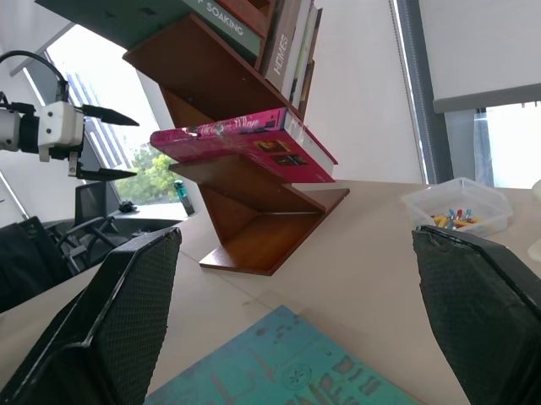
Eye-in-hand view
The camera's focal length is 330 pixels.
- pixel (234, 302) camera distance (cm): 46.2
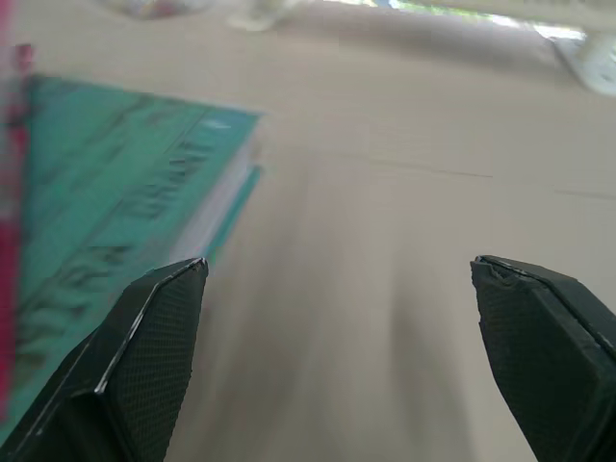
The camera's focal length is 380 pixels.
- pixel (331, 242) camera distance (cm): 18.3
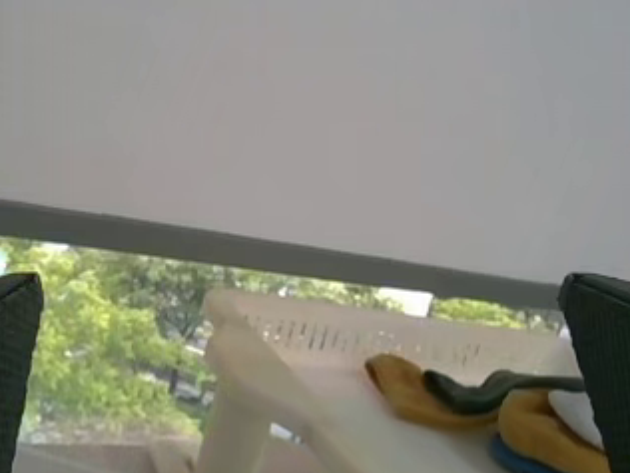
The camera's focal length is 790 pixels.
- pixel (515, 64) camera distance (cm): 71.8
